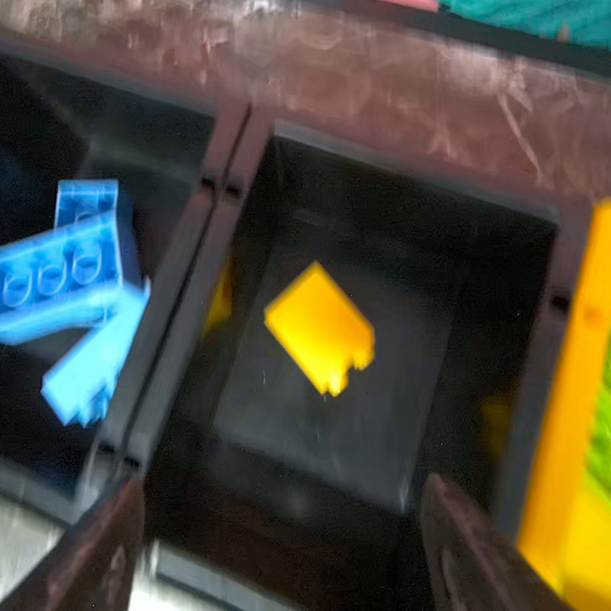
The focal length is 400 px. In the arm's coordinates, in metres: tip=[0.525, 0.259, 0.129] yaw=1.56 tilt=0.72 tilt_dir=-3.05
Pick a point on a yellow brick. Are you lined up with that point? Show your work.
Yellow brick: pixel (318, 327)
Going straight down, the gripper lands at: (295, 435)
Offset right in the picture ≈ 0.013 m
Offset up in the picture ≈ 0.045 m
Picture right, in the arm's axes = (cos(yaw), sin(yaw)) = (cos(1.56), sin(1.56)) = (0.011, 1.000)
Picture up, in the arm's axes = (-sin(yaw), cos(yaw)) = (-1.000, 0.011)
Move = offset right × picture right + offset up × picture up = 0.013 × (0.011, 1.000) + 0.045 × (-1.000, 0.011) = (-0.045, 0.013) m
Goal = tip + move = (0.525, 0.259) + (-0.045, 0.013) = (0.480, 0.272) m
Distance to move = √((-0.045)² + 0.013²) = 0.047 m
Lined up (within 0.02 m)? 0.047 ≥ 0.02, so no
